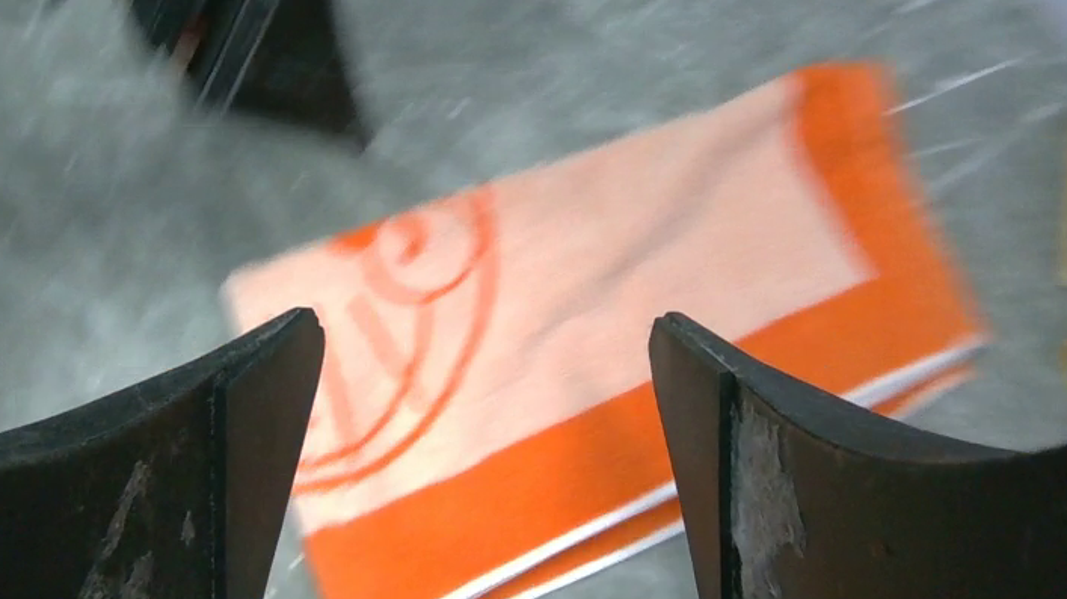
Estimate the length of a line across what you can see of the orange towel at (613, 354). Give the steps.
Actual span ≈ 18.9 cm
Edge pixels: (547, 167), (676, 531)
Span in pixels = √((676 - 547)² + (531 - 167)²) = 386 px
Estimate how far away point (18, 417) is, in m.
0.308
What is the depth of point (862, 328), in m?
0.332
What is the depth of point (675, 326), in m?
0.130
